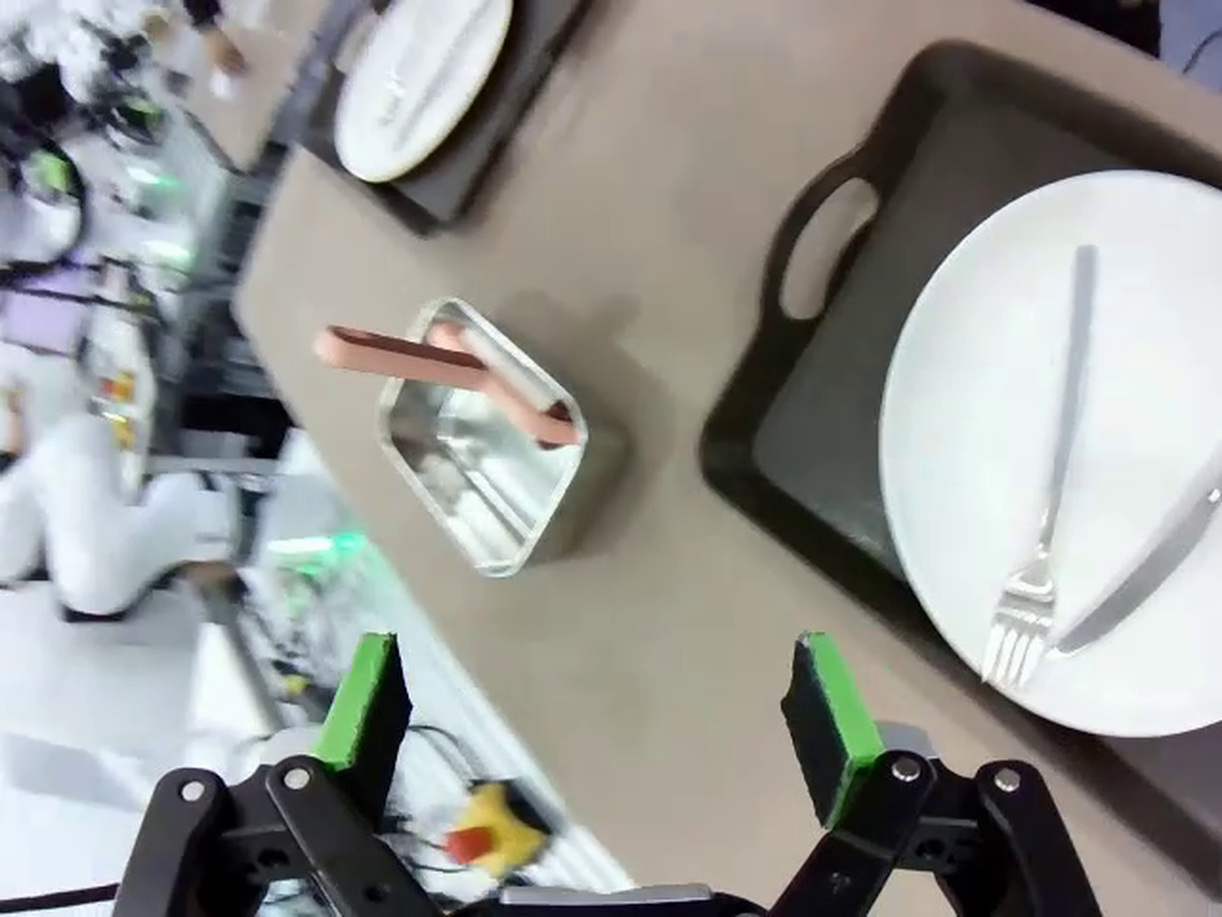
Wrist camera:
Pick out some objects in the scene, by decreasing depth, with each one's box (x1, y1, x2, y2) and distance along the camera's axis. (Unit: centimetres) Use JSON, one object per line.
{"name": "white plate", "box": [334, 0, 512, 183], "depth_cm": 57.7}
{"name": "black tray", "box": [304, 0, 590, 235], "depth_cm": 56.4}
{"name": "metal container", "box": [378, 300, 624, 577], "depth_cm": 49.3}
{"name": "pink tongs", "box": [315, 325, 580, 445], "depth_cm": 34.5}
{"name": "black tray", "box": [701, 42, 1222, 896], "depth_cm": 30.8}
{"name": "white plate", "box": [880, 172, 1222, 736], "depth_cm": 30.6}
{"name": "silver fork", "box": [981, 245, 1098, 688], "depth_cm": 28.3}
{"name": "silver knife", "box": [1056, 451, 1222, 655], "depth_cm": 24.0}

